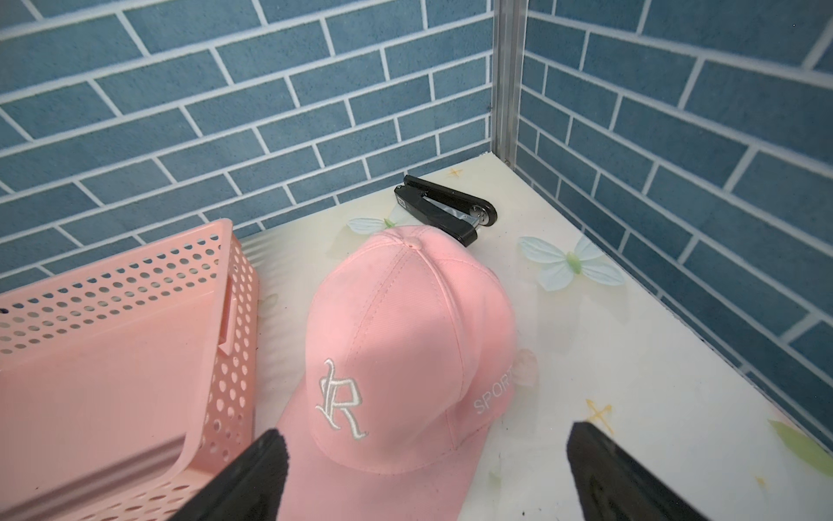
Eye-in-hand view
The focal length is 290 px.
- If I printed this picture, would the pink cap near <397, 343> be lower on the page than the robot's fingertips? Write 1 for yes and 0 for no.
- 0
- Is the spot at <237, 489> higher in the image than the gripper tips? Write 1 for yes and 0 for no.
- 0
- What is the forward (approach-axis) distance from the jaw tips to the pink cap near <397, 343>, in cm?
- about 8.2cm
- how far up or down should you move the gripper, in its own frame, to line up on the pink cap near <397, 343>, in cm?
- down: 3.2cm
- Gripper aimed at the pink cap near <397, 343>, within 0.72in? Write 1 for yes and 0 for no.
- 0
